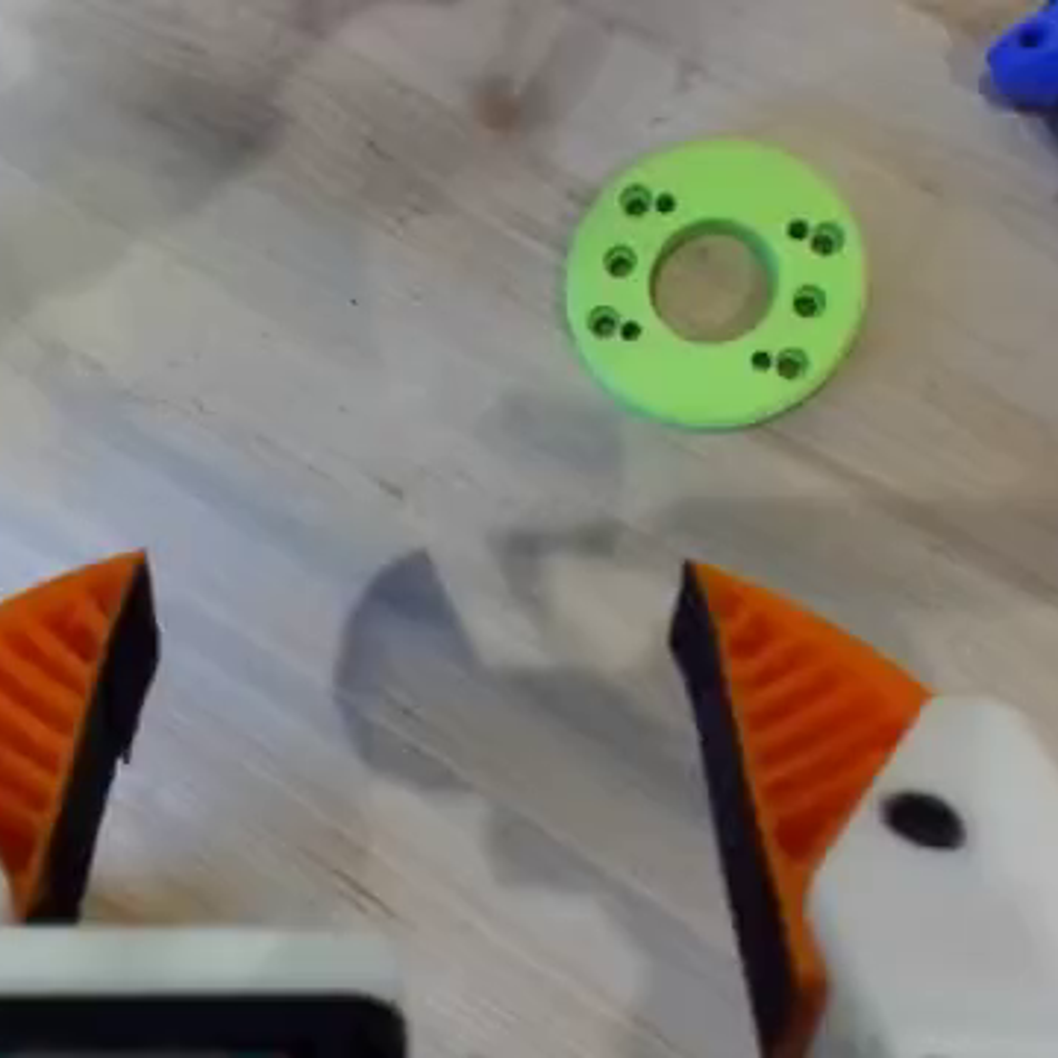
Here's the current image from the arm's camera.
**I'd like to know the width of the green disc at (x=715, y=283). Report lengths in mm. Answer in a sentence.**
The width of the green disc at (x=715, y=283) is 89 mm.

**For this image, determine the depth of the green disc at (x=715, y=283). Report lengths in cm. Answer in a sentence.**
The green disc at (x=715, y=283) has a depth from the camera of 34.5 cm.

